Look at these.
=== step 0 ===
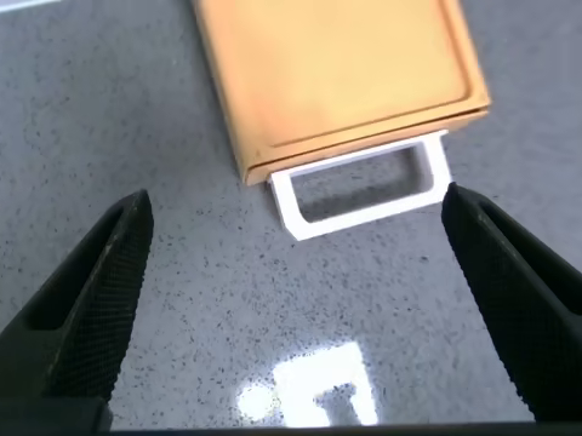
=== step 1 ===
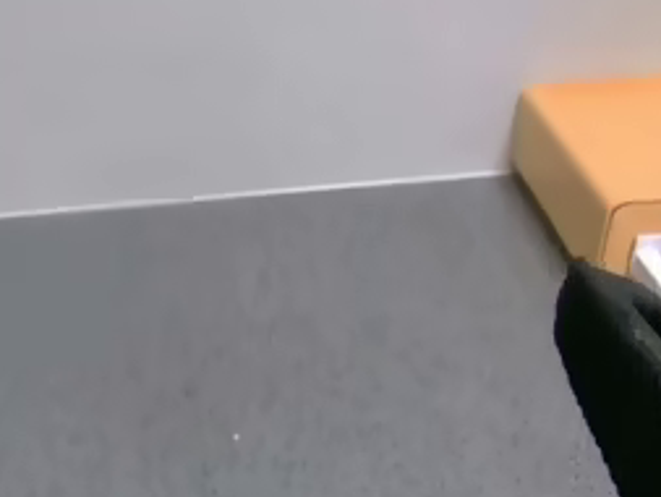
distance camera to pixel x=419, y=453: 20.0 inches.
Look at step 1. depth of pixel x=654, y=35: 30.5 inches.
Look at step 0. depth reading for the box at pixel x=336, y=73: 11.6 inches.
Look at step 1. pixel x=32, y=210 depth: 30.4 inches.
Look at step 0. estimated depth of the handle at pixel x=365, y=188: 14.4 inches.
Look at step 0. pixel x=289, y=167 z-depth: 11.7 inches.
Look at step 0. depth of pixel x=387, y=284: 14.2 inches.
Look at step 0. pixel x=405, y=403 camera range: 14.0 inches.
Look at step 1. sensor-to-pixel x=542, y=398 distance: 21.7 inches.
